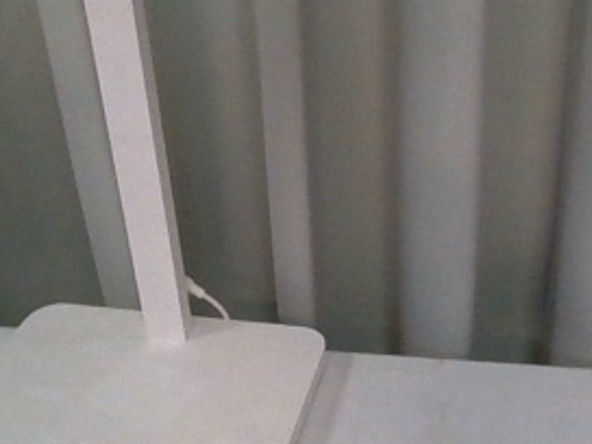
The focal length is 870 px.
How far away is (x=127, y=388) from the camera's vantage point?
1.784ft

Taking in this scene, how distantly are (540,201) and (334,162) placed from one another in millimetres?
142

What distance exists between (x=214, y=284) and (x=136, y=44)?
242 millimetres

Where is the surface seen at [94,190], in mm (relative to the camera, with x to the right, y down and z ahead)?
(-140, -21, 620)

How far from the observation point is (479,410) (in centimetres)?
53.1

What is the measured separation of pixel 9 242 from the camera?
2.280ft

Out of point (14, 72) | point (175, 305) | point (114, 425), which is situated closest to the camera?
point (114, 425)

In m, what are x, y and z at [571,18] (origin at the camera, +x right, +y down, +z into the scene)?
(0.165, -0.122, 0.517)

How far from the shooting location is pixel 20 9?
600 mm

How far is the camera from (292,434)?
19.55 inches

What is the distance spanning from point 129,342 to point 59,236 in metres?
0.132

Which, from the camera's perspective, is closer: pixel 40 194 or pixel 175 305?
pixel 175 305

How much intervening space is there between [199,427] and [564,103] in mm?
300

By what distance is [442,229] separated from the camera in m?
0.571

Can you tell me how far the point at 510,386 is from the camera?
55.4 centimetres

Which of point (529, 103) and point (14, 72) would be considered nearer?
point (529, 103)

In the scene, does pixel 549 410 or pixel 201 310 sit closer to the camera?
pixel 549 410

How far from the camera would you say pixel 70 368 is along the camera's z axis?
0.565 metres

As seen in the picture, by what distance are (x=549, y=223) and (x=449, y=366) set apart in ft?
0.391

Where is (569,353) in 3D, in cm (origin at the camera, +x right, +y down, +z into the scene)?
(19.3, 9.3, 59.4)

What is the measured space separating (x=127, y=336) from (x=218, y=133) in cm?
15.3

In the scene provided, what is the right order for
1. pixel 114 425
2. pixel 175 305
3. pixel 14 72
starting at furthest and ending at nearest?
pixel 14 72 > pixel 175 305 > pixel 114 425

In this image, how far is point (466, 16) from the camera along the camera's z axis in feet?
1.685
